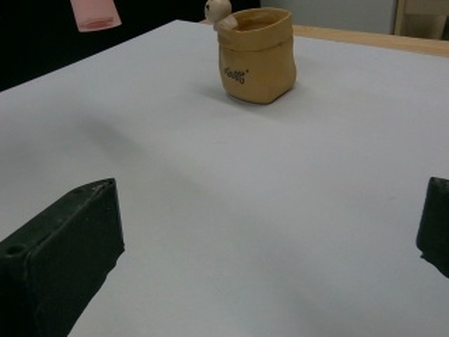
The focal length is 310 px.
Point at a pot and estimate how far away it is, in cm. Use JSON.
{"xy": [257, 55], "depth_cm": 29.0}
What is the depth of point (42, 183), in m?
0.286
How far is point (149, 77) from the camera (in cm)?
44.3
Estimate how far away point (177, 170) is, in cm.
26.4
